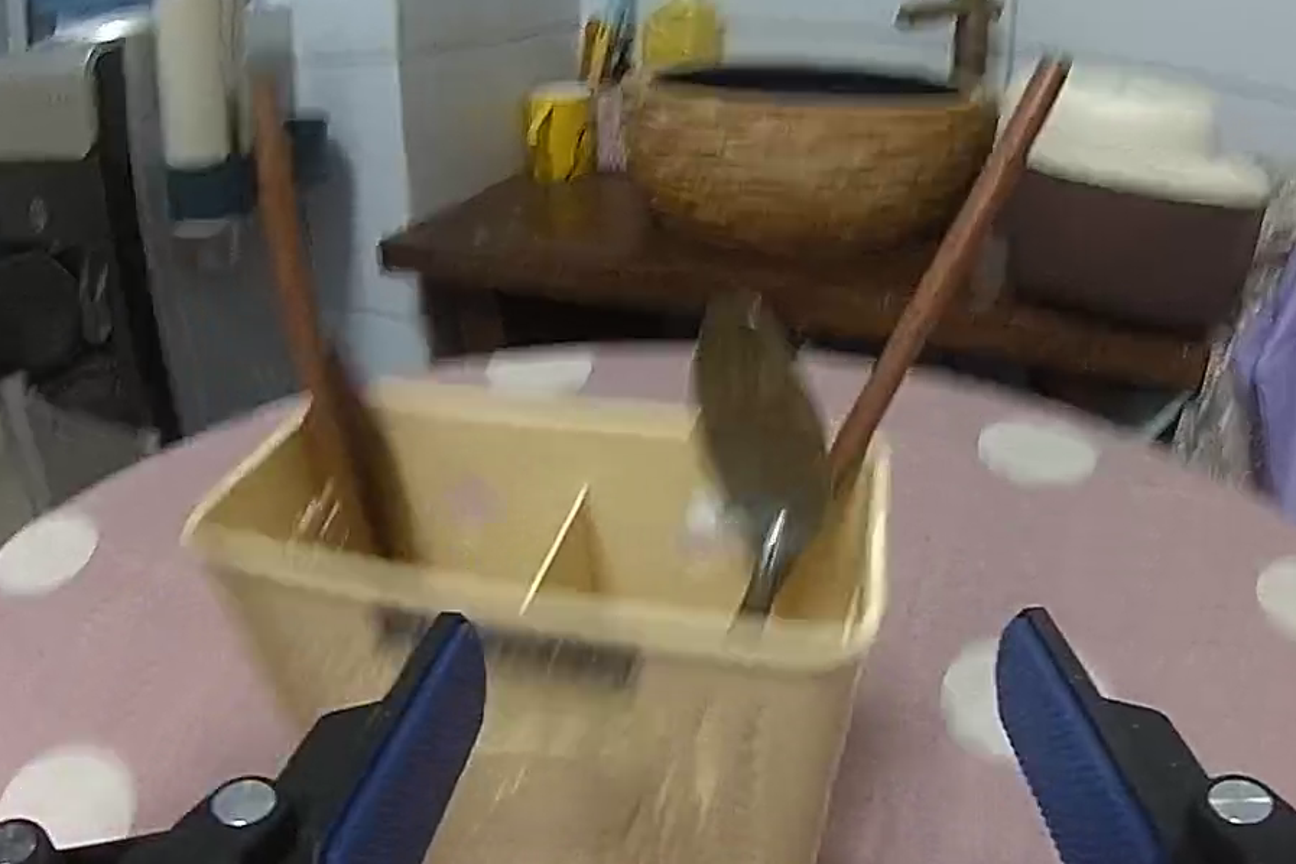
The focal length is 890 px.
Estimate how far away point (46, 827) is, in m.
0.227
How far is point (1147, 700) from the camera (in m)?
0.320
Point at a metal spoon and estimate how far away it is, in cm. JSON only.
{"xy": [766, 441], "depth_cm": 18.0}
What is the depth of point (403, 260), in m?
0.849
